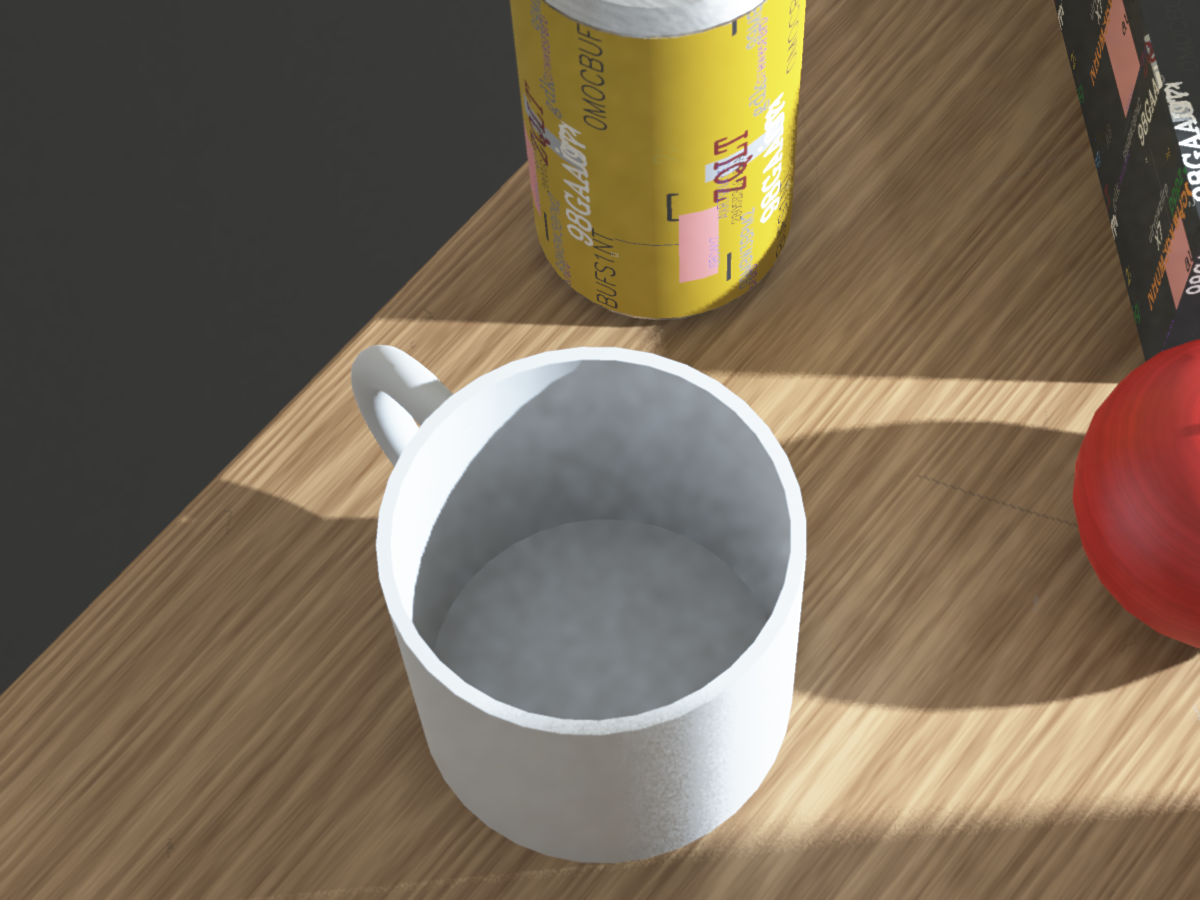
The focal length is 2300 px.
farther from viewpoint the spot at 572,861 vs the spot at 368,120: the spot at 368,120
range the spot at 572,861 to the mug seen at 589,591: 2.5 inches
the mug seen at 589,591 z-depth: 21.4 inches
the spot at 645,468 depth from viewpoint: 20.7 inches
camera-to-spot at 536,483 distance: 20.9 inches
